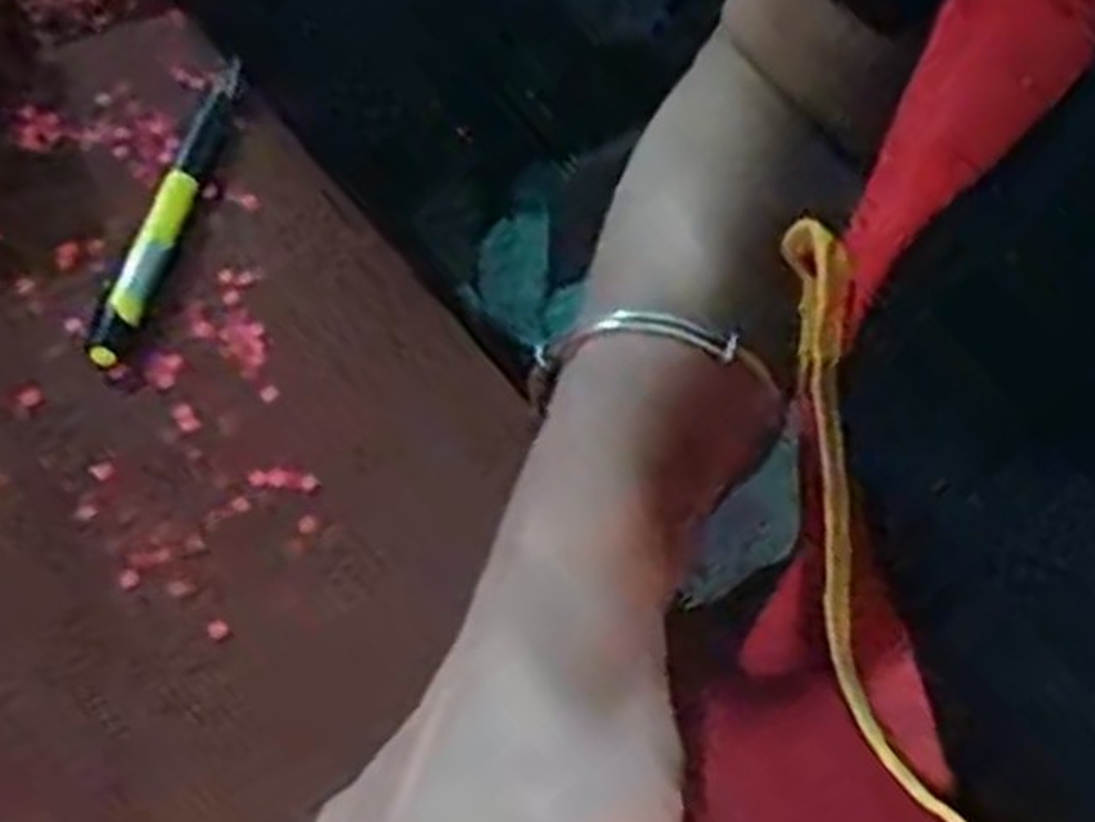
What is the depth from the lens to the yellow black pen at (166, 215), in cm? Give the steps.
Edge pixels: (243, 74), (95, 367)
Real span across the line of sight ≈ 10.5 cm
Span in the image = √((243 − 95)² + (367 − 74)²) = 328 px
Focal length ≈ 1270 px
Depth = focal length × real span ÷ span in the image = 1270 × 10.5 ÷ 328 = 40.7 cm
